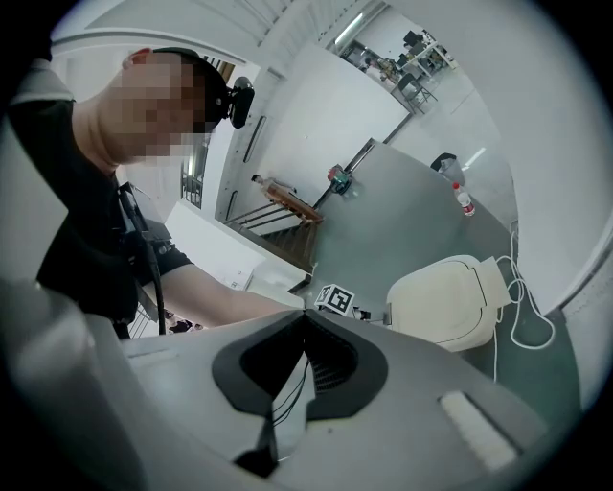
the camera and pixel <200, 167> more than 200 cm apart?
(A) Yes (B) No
A
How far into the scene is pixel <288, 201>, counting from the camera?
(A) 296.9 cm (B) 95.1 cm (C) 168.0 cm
A
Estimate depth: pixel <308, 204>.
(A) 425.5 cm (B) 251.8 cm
A
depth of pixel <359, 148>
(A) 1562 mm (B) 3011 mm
B
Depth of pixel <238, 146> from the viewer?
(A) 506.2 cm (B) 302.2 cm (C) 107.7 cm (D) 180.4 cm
B
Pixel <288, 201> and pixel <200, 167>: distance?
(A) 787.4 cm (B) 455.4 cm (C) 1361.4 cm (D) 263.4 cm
D
